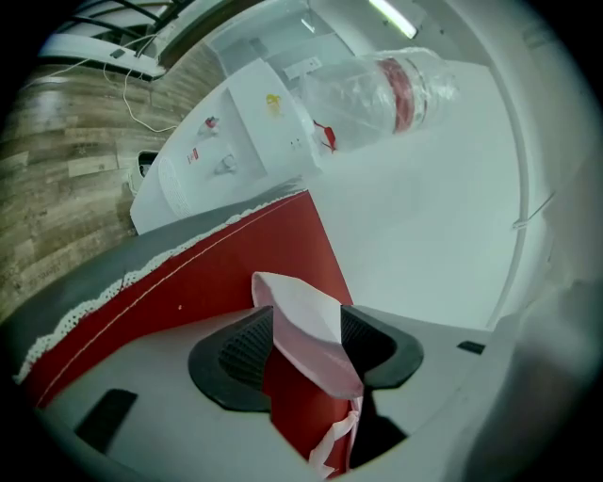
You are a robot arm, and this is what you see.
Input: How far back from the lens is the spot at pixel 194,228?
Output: 0.08 meters
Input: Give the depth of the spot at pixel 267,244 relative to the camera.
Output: 0.16 meters
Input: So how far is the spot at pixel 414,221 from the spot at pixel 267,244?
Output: 0.65 meters
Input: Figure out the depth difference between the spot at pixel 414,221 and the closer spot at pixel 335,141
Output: 0.21 meters
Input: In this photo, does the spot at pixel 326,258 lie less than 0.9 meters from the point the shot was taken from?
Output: Yes
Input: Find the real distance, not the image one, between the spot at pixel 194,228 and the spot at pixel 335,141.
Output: 0.37 meters
